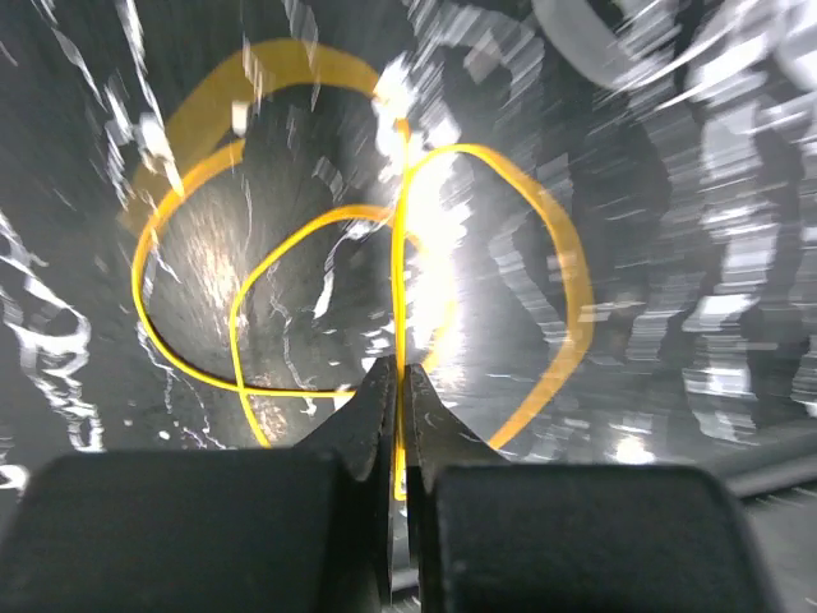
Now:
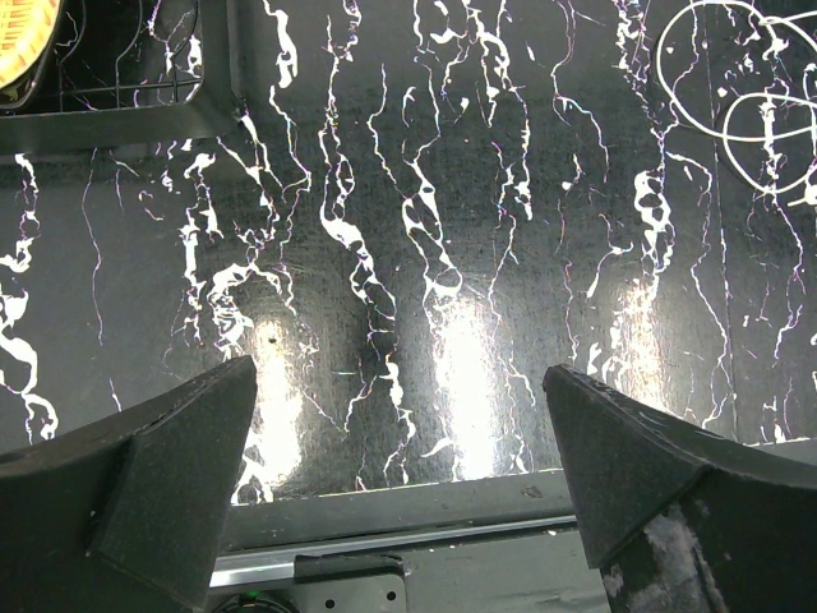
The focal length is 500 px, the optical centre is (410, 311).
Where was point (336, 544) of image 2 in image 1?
out of view
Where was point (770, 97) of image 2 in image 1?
out of view
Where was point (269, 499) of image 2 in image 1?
out of view
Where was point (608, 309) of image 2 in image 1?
[358, 331]
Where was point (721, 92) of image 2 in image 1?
out of view
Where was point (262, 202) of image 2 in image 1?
out of view
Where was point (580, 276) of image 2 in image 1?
[299, 284]
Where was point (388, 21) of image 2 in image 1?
out of view
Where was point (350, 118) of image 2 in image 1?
out of view
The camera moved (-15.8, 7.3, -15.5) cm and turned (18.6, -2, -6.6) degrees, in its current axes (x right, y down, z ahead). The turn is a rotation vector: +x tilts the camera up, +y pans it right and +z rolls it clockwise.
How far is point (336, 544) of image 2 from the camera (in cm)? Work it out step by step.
Same point in image 1: out of view, so can't triangulate
Depth by eye: about 33.9 cm
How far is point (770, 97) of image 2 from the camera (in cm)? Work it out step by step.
Same point in image 1: out of view, so can't triangulate
Depth by eye: about 35.9 cm
